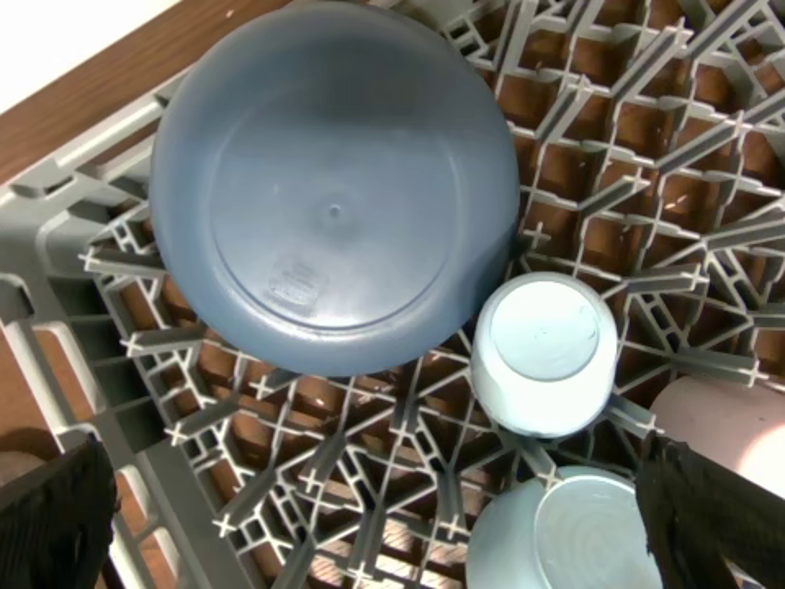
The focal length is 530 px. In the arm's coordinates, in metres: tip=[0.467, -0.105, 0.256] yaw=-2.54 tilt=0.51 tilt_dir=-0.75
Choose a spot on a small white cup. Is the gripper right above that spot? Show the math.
Small white cup: at (545, 332)
Going straight down, the gripper lands at: (413, 373)
Error right in the image ≈ 0.060 m
Error up in the image ≈ 0.027 m
Image right, in the arm's axes = (cos(yaw), sin(yaw)) = (cos(-2.54), sin(-2.54)) = (-0.824, -0.566)
Image up, in the arm's axes = (-sin(yaw), cos(yaw)) = (0.566, -0.824)
Move = error right × image right + error up × image up = 0.060 × (-0.824, -0.566) + 0.027 × (0.566, -0.824) = (-0.034, -0.056) m
Goal = tip + move = (0.467, -0.105) + (-0.034, -0.056) = (0.433, -0.161) m
Distance to move = √((-0.034)² + (-0.056)²) = 0.066 m
Lined up (within 0.02 m)? 0.066 ≥ 0.02, so no
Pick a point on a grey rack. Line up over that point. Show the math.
Grey rack: at (749, 262)
Going straight down, the gripper lands at: (413, 373)
Error right in the image ≈ 0.206 m
Error up in the image ≈ 0.070 m
Image right, in the arm's axes = (cos(yaw), sin(yaw)) = (cos(-2.54), sin(-2.54)) = (-0.824, -0.566)
Image up, in the arm's axes = (-sin(yaw), cos(yaw)) = (0.566, -0.824)
Move = error right × image right + error up × image up = 0.206 × (-0.824, -0.566) + 0.070 × (0.566, -0.824) = (-0.130, -0.174) m
Goal = tip + move = (0.467, -0.105) + (-0.130, -0.174) = (0.337, -0.279) m
Distance to move = √((-0.130)² + (-0.174)²) = 0.217 m
Lined up to begin with (within 0.02 m)? 0.217 ≥ 0.02, so no
